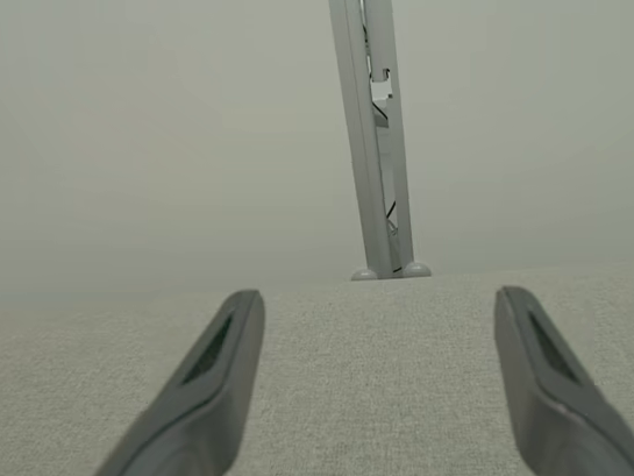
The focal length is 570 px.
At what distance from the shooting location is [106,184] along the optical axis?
0.80m

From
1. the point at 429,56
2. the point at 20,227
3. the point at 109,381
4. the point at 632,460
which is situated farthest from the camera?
the point at 20,227

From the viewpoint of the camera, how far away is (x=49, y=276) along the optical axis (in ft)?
2.85

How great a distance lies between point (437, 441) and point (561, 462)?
0.22 metres

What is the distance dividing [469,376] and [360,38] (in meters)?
0.47

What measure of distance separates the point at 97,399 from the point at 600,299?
34.2cm

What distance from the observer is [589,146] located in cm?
67.3

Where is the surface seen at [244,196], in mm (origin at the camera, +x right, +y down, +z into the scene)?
(-95, -54, 770)

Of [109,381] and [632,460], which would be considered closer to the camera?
[632,460]

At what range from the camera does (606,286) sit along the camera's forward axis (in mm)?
412

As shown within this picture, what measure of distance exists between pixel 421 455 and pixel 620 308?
19.3 cm

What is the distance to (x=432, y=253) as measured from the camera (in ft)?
2.53

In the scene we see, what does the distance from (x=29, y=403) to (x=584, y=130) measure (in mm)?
625

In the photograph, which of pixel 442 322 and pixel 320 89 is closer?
pixel 442 322

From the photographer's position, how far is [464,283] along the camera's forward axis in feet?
1.53

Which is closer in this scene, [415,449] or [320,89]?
[415,449]

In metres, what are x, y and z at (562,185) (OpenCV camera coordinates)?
(0.306, -0.066, 0.698)

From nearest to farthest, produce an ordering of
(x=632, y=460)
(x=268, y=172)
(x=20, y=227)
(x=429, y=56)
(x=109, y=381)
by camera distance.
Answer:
(x=632, y=460) < (x=109, y=381) < (x=429, y=56) < (x=268, y=172) < (x=20, y=227)

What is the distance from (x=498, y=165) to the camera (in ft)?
2.31

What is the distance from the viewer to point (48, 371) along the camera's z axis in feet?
1.35

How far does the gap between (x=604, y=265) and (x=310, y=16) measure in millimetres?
429

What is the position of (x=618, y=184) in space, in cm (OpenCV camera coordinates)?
(37.2, -6.7, 68.3)

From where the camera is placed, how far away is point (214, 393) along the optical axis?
81 mm
